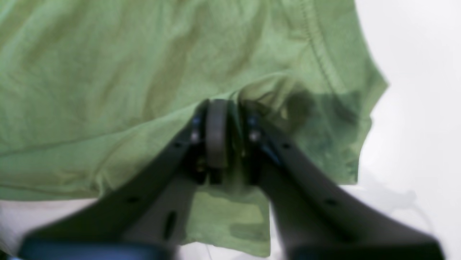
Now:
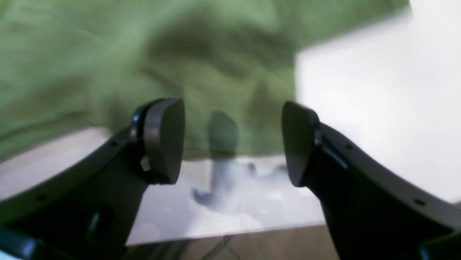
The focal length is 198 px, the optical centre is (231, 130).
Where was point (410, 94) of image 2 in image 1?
hidden
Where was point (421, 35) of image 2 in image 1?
[365, 191]
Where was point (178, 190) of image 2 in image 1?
hidden
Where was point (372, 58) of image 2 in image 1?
hidden
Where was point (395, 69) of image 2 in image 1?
hidden
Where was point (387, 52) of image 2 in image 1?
hidden
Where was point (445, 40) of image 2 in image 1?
[381, 198]
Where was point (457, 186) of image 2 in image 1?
out of view
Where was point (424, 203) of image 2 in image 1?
on the gripper
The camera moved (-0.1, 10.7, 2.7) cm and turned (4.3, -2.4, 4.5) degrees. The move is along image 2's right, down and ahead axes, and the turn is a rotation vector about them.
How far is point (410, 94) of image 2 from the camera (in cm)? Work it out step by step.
Same point in image 1: hidden, so can't triangulate
Estimated depth ~ 12.4 cm
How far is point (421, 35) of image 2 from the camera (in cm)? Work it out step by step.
Same point in image 1: (365, 191)
Lens distortion: too large to triangulate
Estimated depth ~ 11.7 cm
